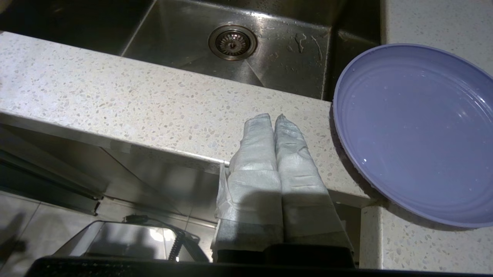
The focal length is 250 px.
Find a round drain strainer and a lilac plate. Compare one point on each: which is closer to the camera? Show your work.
Round drain strainer: at (232, 39), depth ≈ 58.7 cm
Lilac plate: at (413, 98), depth ≈ 27.1 cm
Compare the depths: 27.1 < 58.7
Closer to the camera: lilac plate
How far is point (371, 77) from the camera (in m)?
0.269
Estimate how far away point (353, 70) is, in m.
0.260
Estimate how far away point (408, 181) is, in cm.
22.8
